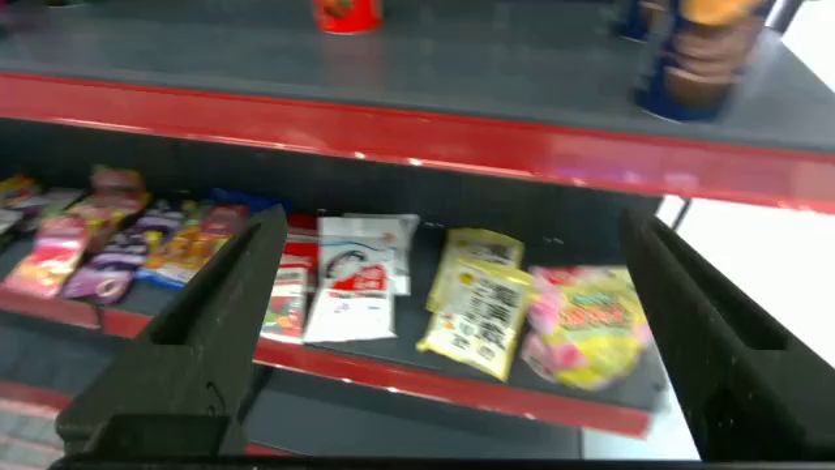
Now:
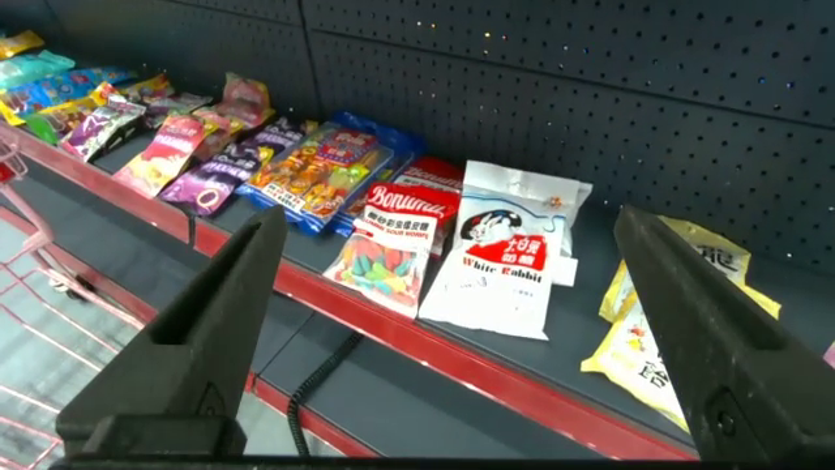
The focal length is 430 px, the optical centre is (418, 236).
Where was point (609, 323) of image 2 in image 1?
[432, 313]
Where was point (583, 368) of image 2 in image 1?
[418, 349]
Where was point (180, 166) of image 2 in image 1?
[74, 264]
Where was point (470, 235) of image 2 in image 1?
[330, 274]
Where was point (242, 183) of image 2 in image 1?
[137, 268]
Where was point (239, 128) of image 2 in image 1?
[121, 217]
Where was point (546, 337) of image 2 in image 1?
[394, 334]
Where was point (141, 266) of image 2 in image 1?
[35, 358]
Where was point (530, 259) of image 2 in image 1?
[374, 283]
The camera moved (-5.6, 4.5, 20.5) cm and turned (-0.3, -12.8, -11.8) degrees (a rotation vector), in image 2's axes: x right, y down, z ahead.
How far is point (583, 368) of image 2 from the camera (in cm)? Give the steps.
Same point in image 1: (418, 349)
Lens distortion: small
With the camera's turn undone = (418, 349) rotated by (0.3, 12.8, 11.8) degrees = (491, 356)
Shift in x = 491 - 583 = -92 px
Pixels from centre = 491 - 418 = 73 px
Depth = (focal length * move right - pixels from centre * move ahead) / shift = (430 * (-5.6) - 73 * 20.5) / (-92) = (-2408 - 1496.5) / (-92) = -3904.5 / (-92) = 42.4 cm
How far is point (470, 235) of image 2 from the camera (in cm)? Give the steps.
Same point in image 1: (330, 274)
Lens distortion: small
With the camera's turn undone = (330, 274) rotated by (0.3, 12.8, 11.8) degrees = (421, 262)
Shift in x = 421 - 470 = -49 px
Pixels from centre = 421 - 418 = 3 px
Depth = (focal length * move right - pixels from centre * move ahead) / shift = (430 * (-5.6) - 3 * 20.5) / (-49) = (-2408 - 61.5) / (-49) = -2469.5 / (-49) = 50.4 cm
